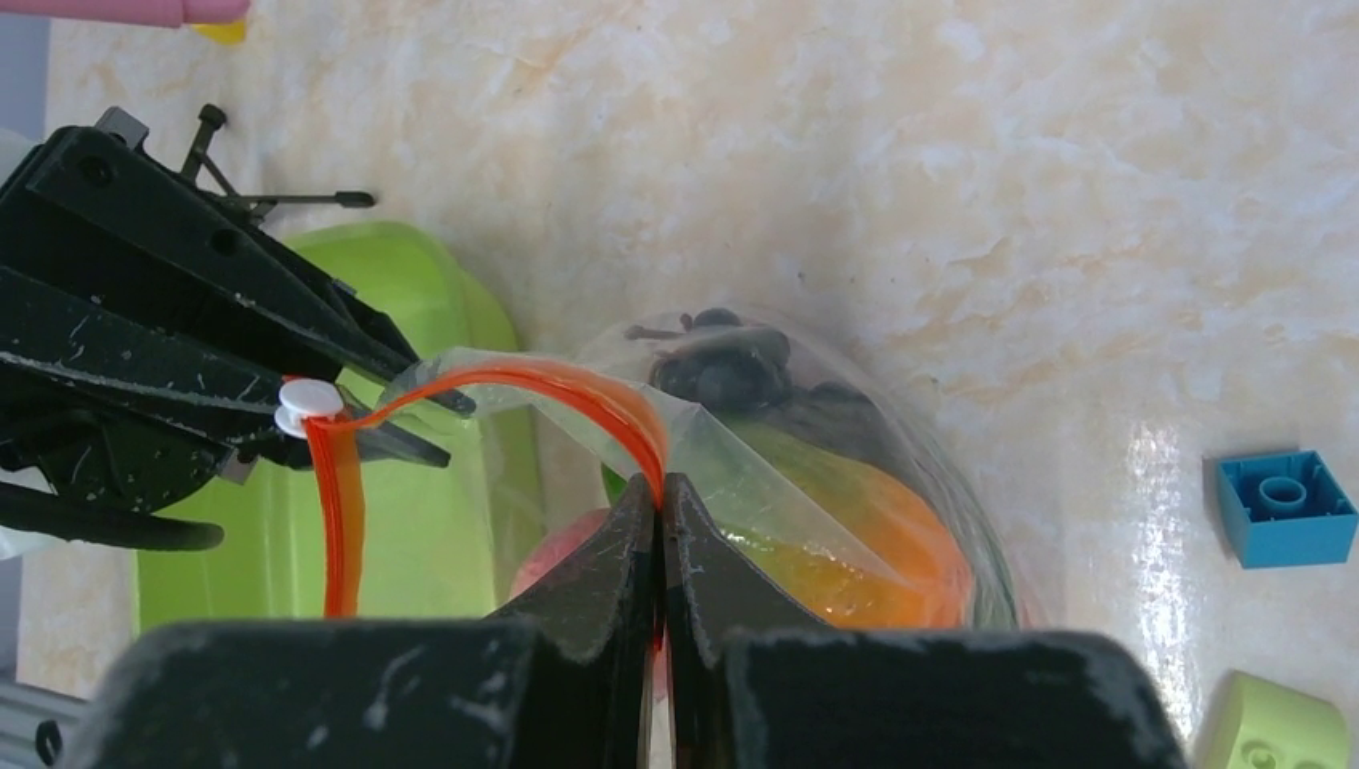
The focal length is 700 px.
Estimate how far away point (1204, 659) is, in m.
0.278
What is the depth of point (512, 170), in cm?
43.0
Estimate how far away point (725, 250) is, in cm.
37.1
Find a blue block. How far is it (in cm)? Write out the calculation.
Pixel: (1290, 521)
Edges: (1285, 454), (1291, 565)
Apparent size = sqrt((1291 - 1285)**2 + (565 - 454)**2) = 111 px
True size ~ 4.1 cm
Distance = focal length * true size / apparent size = 700 * 4.1 / 111 = 25.9 cm
